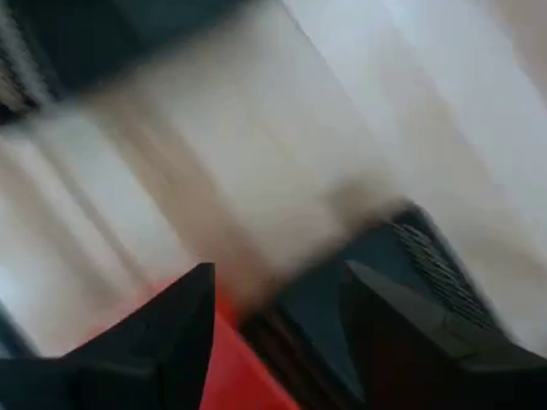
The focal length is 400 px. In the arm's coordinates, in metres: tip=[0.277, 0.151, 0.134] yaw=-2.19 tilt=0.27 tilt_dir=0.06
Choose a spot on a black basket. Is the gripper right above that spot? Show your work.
Black basket: at (427, 277)
Where the gripper would land: (295, 204)
Error right in the image: about 0.084 m
Error up in the image: about -0.044 m
Image right, in the arm's axes = (cos(yaw), sin(yaw)) = (cos(-2.19), sin(-2.19)) = (-0.580, -0.814)
Image up, in the arm's axes = (-sin(yaw), cos(yaw)) = (0.814, -0.580)
Move = error right * image right + error up * image up = 0.084 * (-0.580, -0.814) + (-0.044) * (0.814, -0.580) = (-0.085, -0.043) m
New position = tip + move = (0.277, 0.151) + (-0.085, -0.043) = (0.192, 0.108) m
Length of the move = sqrt((-0.085)^2 + (-0.043)^2) = 0.095 m
Lined up (within 0.02 m)? 0.095 >= 0.02, so no
